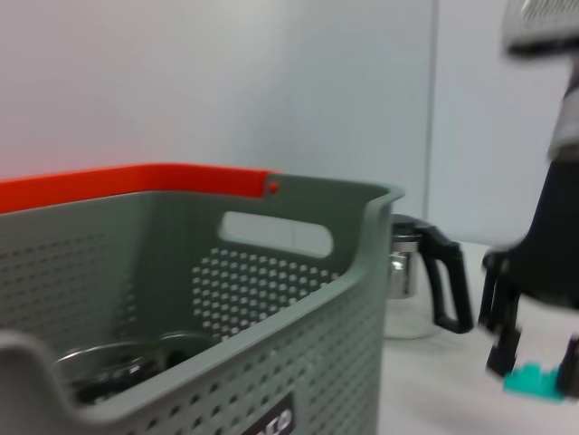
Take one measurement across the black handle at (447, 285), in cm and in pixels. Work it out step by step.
Real span ~ 10.7 cm
Edge pixels: (434, 226), (458, 332)
Apparent span = sqrt((458 - 434)**2 + (332 - 226)**2) = 109 px
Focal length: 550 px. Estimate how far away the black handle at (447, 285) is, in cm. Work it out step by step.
Depth = focal length * real span / apparent span = 550 * 10.7 / 109 = 54.0 cm
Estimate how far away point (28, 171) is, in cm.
41.6
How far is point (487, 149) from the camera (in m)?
0.89
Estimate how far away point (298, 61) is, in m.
0.65
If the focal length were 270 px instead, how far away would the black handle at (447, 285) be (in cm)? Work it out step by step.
Depth = focal length * real span / apparent span = 270 * 10.7 / 109 = 26.5 cm
